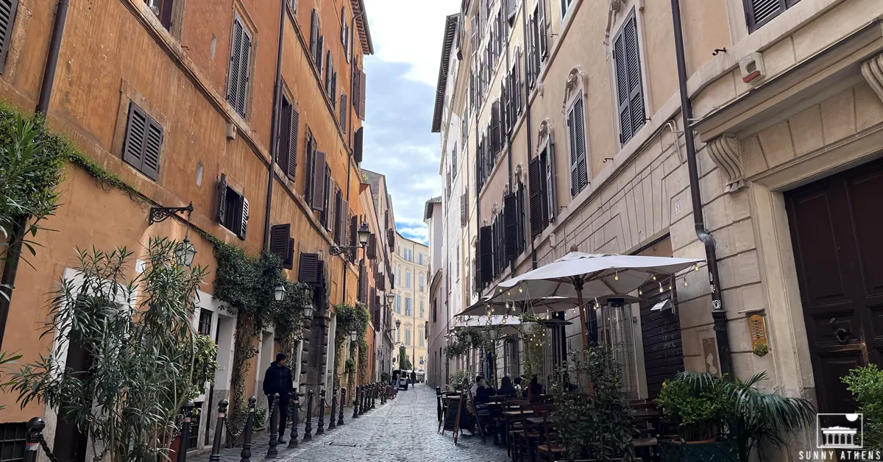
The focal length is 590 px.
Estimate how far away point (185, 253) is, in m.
6.36
